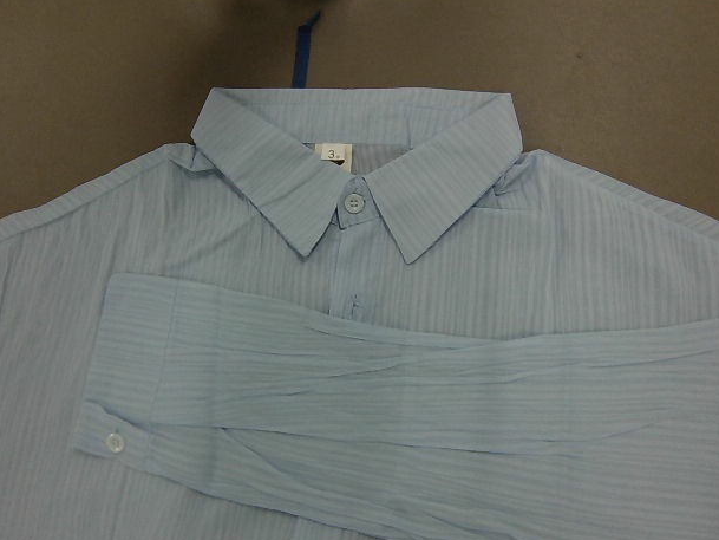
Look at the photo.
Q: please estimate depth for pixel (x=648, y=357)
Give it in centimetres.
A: Somewhere near 31.3 centimetres.
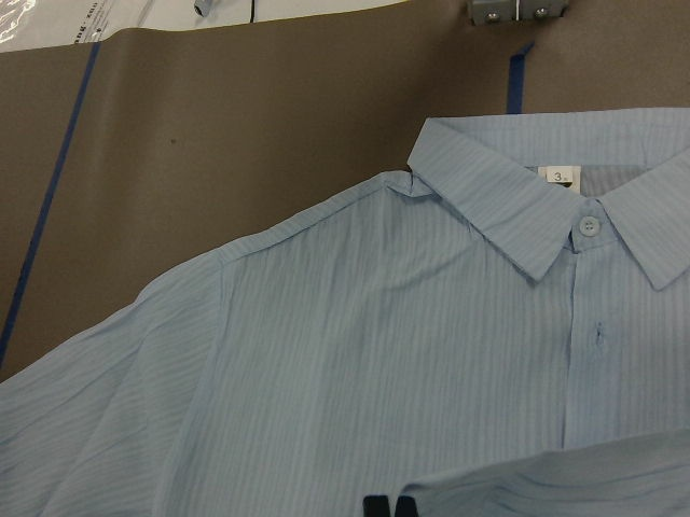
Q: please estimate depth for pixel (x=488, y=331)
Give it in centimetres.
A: Somewhere near 30.6 centimetres.
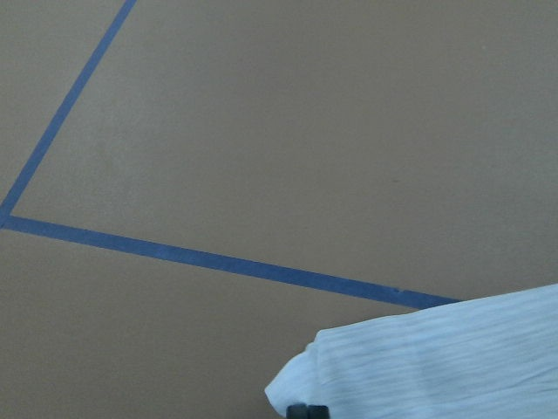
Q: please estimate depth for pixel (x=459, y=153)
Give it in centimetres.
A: Somewhere near 29.6 centimetres.
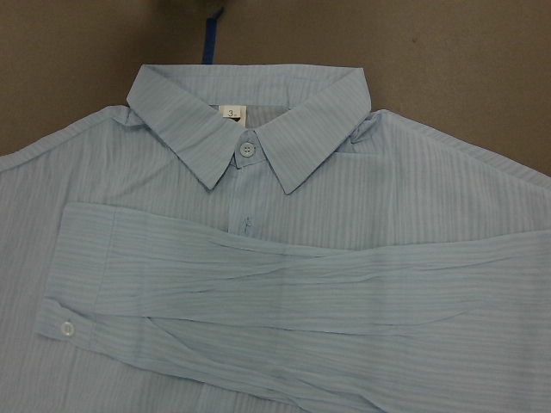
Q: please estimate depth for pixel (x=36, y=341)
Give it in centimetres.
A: Somewhere near 33.0 centimetres.
